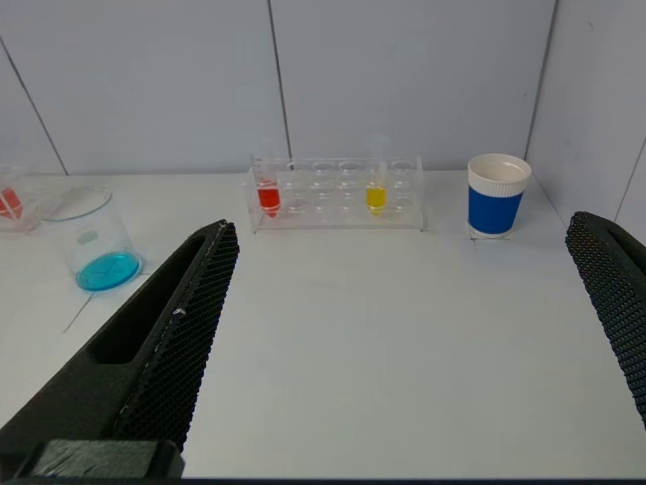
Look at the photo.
Query: How far does the spot at pixel (x=270, y=197) lie from the point of view of this shot? I need it in metres.
Result: About 0.598 m
Query: Distance, the spot at pixel (x=637, y=100) to the spot at pixel (x=428, y=50)? I need it in metres.
Result: About 0.311 m
Query: How far does the camera sit from the spot at pixel (x=399, y=459)? I need it in metres.
Result: About 0.344 m
Query: What is the distance between the camera and the spot at pixel (x=320, y=424)? I need it in metres.
Result: About 0.377 m
Query: What is the true 3D distance from the spot at pixel (x=399, y=459) to the spot at pixel (x=270, y=197)? I need it in metres.
Result: About 0.369 m
Query: distance camera the spot at pixel (x=428, y=50)
I need it in metres.
Result: About 0.630 m
Query: depth from camera for the spot at pixel (x=507, y=360)
I need it in metres.
Result: About 0.406 m
Query: So how far is the spot at pixel (x=320, y=424) from the spot at pixel (x=507, y=360)? I need it in metres.
Result: About 0.187 m
